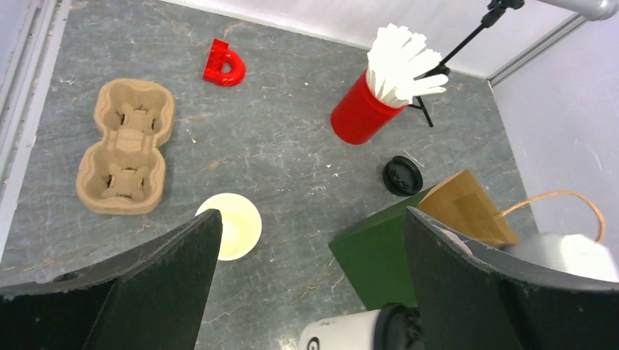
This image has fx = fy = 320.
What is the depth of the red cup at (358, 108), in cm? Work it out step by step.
Physical size ≈ 9.6 cm
Endpoints: (344, 96), (379, 128)
Apparent size = sqrt((379 - 344)^2 + (128 - 96)^2) = 47 px
Distance from the camera = focal length * physical size / apparent size = 320 * 9.6 / 47 = 65.4 cm
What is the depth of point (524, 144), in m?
0.922
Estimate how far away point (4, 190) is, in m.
0.452
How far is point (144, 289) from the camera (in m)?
0.081
